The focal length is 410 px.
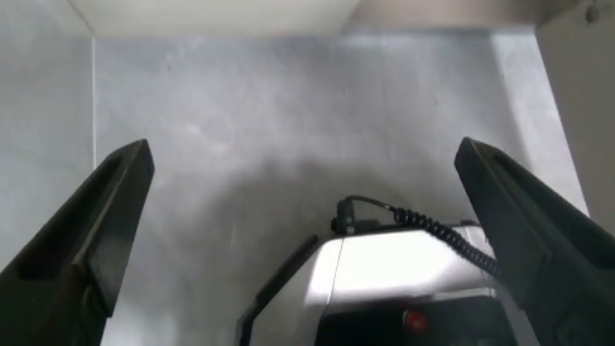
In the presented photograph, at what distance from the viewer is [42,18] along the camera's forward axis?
1.663 ft

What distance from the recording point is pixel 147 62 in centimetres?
73.2

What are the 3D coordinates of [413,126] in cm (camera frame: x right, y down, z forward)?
(20.7, -9.2, 83.9)

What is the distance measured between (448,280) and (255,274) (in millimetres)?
336

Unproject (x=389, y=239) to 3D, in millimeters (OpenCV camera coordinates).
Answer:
(105, 86, 550)

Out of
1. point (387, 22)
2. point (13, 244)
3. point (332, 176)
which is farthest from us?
point (332, 176)

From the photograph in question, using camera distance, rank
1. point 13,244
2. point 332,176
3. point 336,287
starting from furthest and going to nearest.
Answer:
point 332,176, point 336,287, point 13,244

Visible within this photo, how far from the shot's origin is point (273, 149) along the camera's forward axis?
30.57 inches

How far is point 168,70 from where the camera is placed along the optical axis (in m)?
0.741

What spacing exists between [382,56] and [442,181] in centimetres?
27.7

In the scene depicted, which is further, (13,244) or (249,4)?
(249,4)

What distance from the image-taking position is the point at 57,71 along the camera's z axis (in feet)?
1.826

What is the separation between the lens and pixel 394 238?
55.0 centimetres

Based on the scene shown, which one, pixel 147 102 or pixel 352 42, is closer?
pixel 147 102

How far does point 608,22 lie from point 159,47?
72.8 cm

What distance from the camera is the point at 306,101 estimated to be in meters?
0.796

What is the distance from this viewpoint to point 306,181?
785mm

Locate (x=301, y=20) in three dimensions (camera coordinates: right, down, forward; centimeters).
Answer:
(-1.2, -23.5, 63.7)

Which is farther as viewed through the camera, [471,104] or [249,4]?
[471,104]

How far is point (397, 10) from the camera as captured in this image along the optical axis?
2.252 ft

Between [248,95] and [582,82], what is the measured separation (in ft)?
1.858

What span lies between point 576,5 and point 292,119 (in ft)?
1.638

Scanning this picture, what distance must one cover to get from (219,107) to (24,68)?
13.44 inches
